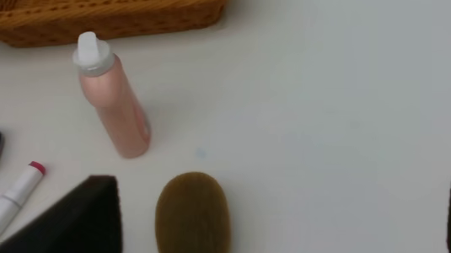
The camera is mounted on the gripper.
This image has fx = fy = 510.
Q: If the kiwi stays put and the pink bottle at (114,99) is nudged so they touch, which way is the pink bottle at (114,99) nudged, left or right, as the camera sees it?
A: Right
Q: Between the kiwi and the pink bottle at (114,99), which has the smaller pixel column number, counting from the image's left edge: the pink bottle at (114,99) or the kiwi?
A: The pink bottle
